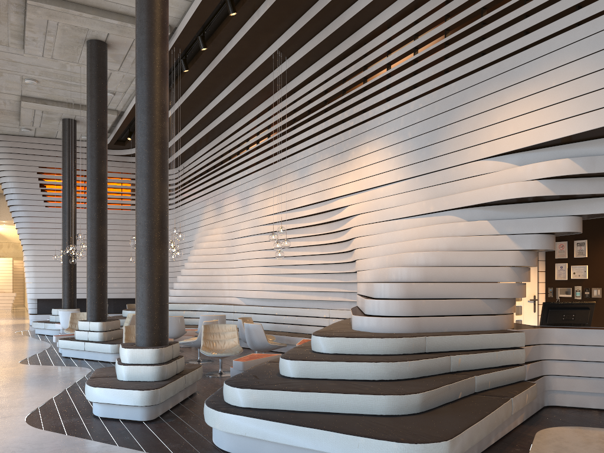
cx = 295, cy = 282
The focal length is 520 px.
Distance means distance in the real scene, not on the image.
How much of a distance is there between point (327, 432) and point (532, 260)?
3.49 metres

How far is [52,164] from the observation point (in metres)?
17.1

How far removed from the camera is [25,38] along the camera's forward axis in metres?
9.71

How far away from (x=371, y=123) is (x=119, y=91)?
7.68 meters

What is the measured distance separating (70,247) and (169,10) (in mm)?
5111

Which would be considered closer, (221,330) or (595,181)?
(595,181)

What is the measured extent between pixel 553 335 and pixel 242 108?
337 inches

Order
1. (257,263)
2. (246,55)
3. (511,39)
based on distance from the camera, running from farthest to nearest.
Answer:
(257,263) → (246,55) → (511,39)

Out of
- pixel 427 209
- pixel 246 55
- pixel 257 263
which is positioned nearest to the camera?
pixel 427 209

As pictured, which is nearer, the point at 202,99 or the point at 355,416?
the point at 355,416

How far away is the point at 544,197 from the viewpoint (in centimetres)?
555

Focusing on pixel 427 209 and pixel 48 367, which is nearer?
pixel 427 209

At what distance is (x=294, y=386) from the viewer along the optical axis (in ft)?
14.5

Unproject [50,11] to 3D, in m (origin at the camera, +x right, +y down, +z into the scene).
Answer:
(-4.14, -4.57, 8.76)

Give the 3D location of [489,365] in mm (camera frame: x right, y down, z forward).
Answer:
(1991, 849, 5340)

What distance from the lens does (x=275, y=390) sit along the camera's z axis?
4.31m

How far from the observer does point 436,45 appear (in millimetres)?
6741

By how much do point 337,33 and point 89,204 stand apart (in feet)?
17.7

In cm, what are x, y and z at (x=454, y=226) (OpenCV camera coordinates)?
(190, -67, 622)

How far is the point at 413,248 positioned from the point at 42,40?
8170 mm

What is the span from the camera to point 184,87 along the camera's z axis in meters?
12.0

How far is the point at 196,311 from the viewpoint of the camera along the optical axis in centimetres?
1302

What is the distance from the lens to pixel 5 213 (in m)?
27.4
